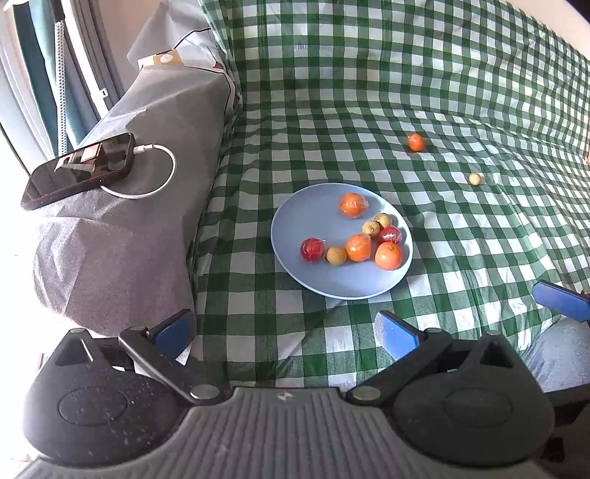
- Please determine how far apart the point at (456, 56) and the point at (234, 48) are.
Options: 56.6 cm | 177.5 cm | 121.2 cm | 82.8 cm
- 56.6 cm
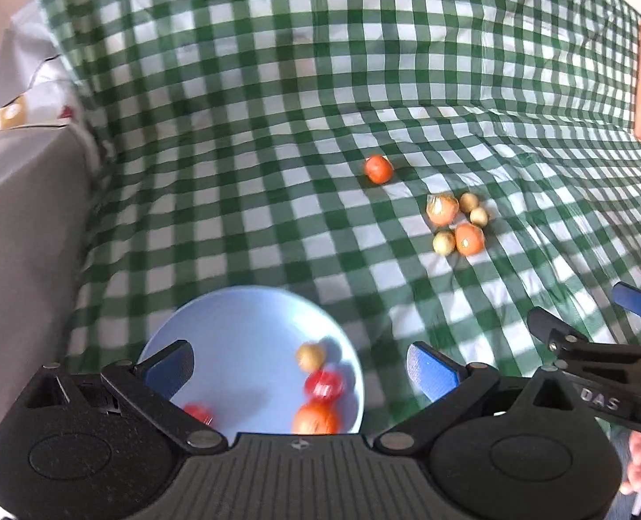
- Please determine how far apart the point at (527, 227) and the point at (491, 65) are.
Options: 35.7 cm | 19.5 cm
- 35.7 cm
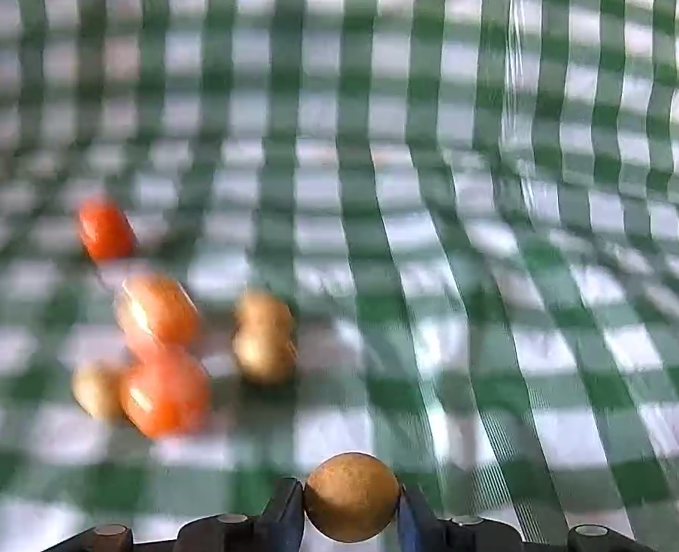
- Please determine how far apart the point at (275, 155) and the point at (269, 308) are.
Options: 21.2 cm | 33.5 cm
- 21.2 cm
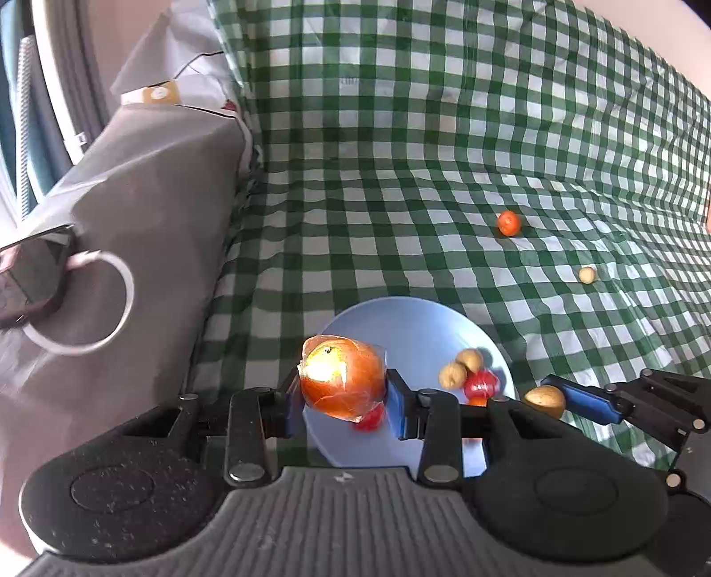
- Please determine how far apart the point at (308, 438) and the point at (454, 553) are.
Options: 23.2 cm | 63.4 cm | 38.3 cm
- 23.2 cm
